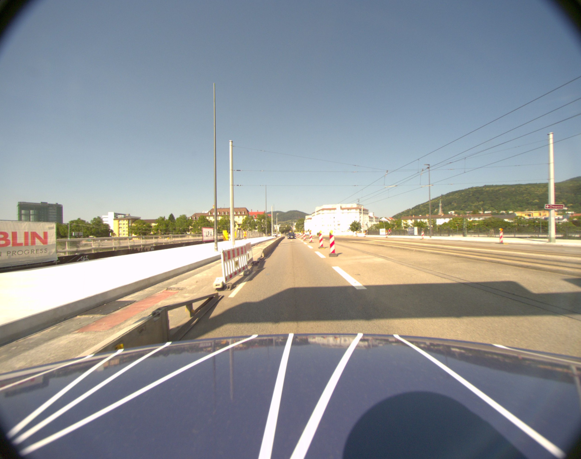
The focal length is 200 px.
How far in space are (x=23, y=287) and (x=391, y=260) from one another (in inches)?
519

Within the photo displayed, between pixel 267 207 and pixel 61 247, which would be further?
pixel 267 207

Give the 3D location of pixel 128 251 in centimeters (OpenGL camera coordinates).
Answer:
(-1065, -130, -1336)

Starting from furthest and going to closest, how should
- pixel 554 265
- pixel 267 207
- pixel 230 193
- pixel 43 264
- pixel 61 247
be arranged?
pixel 267 207 → pixel 230 193 → pixel 61 247 → pixel 43 264 → pixel 554 265

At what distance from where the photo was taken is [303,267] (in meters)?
9.01

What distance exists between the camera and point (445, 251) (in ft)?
38.2

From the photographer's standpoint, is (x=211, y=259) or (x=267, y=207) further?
(x=267, y=207)

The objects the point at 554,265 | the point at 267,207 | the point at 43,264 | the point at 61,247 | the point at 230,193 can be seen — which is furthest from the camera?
the point at 267,207

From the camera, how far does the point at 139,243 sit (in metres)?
14.2

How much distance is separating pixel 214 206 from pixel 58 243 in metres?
7.64

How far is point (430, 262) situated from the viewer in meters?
8.89

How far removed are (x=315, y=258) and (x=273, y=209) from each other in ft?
176

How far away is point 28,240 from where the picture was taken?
27.0ft

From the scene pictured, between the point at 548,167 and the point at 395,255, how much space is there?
19554 mm

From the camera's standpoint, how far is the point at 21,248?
8.00 meters

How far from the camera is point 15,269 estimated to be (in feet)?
25.8

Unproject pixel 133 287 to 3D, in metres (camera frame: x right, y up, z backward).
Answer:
(-4.54, -1.59, -5.84)

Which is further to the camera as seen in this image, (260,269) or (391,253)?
(391,253)

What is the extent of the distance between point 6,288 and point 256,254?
1036 centimetres

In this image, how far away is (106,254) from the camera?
11780mm

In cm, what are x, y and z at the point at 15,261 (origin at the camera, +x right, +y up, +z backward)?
(-1061, -115, -783)

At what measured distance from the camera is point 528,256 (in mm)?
9017

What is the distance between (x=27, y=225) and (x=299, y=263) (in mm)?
11296
